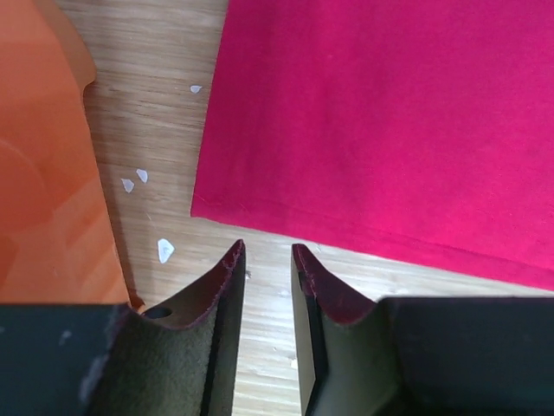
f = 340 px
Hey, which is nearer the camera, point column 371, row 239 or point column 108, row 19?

Point column 108, row 19.

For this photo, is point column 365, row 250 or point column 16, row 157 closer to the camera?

Point column 16, row 157.

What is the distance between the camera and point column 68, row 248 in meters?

0.116m.

